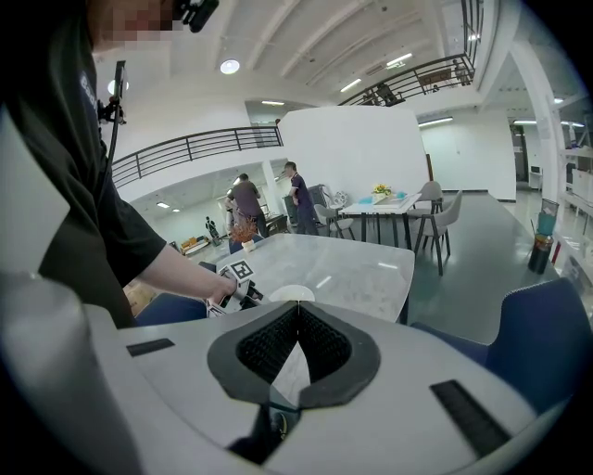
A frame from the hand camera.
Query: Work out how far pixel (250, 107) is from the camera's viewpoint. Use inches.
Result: About 164.5 inches from the camera.
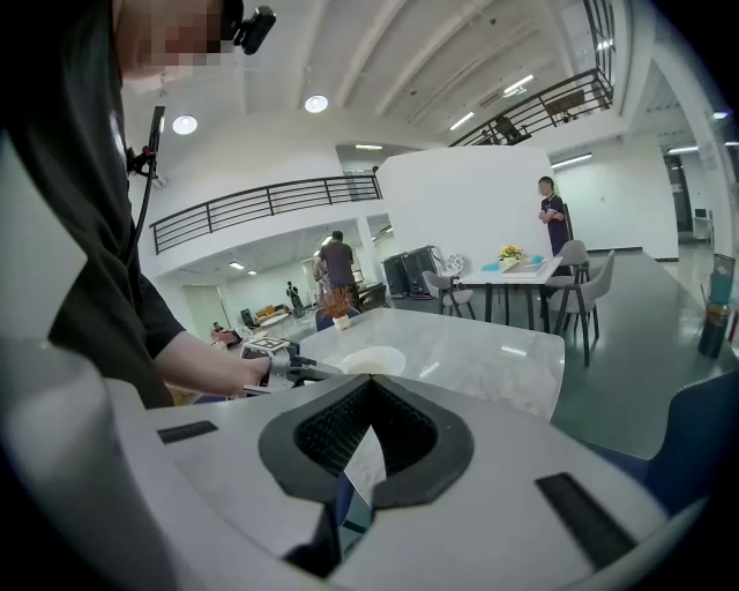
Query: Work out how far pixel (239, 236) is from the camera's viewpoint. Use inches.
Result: About 126.0 inches from the camera.
